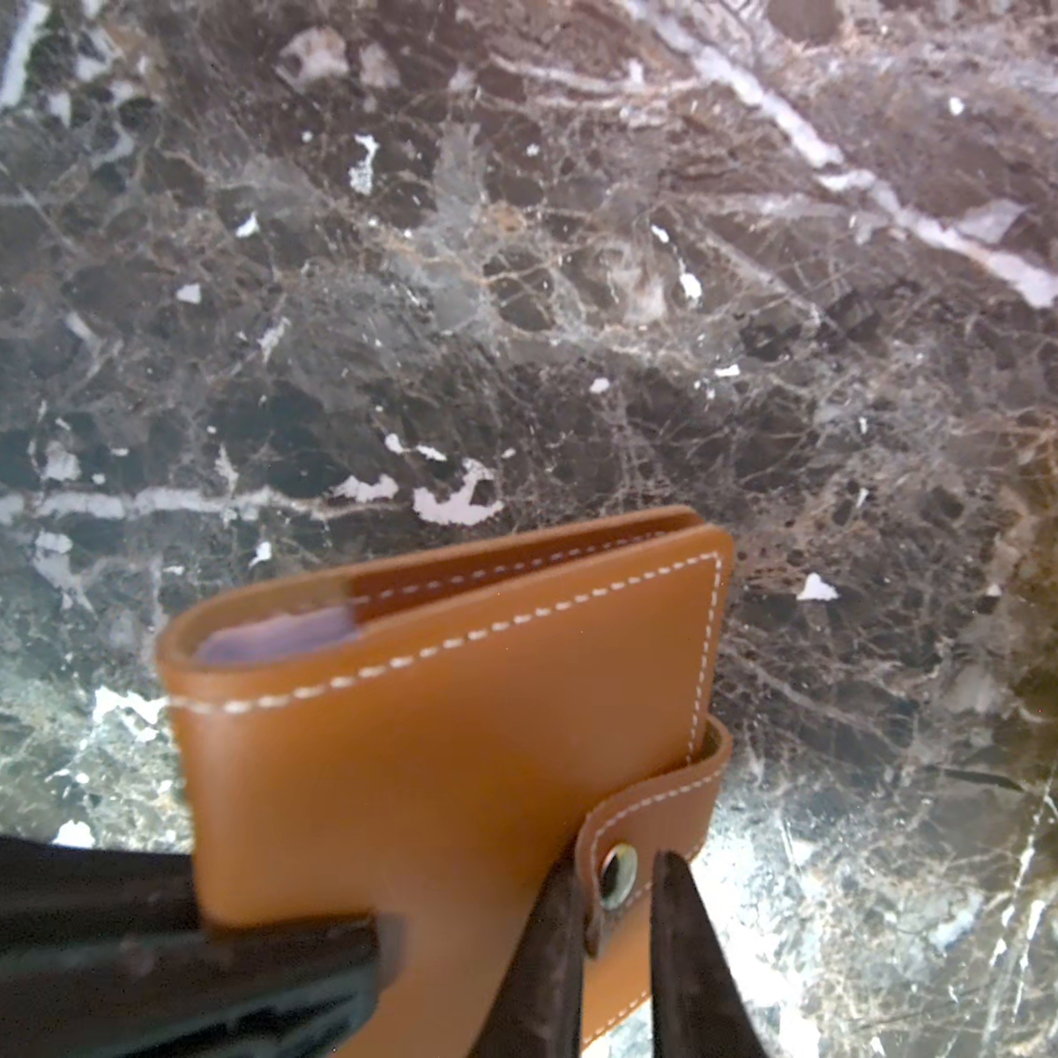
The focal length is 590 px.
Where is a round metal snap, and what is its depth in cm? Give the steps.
Pixel: (617, 875)
Edge pixels: (618, 843), (618, 907)
Apparent size = 907 - 843 = 64 px
Actual size ≈ 1.1 cm
Distance from the camera = focal length · actual size / apparent size = 590 · 1.1 / 64 = 10.1 cm
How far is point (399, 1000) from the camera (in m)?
0.08
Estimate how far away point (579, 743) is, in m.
0.09
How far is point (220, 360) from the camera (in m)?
0.14
